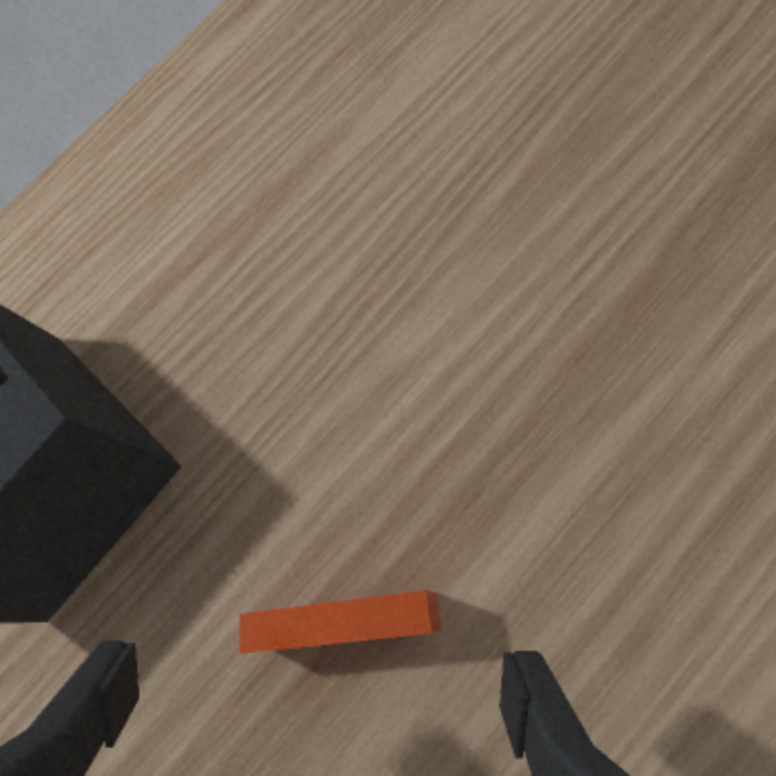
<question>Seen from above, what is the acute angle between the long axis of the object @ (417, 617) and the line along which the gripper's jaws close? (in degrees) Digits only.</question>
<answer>7</answer>
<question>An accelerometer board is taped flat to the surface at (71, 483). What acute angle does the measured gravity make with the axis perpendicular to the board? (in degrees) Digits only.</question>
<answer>90</answer>
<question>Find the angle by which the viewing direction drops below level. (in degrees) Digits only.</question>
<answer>64</answer>
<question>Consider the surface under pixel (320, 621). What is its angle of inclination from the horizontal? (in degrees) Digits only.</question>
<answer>0</answer>
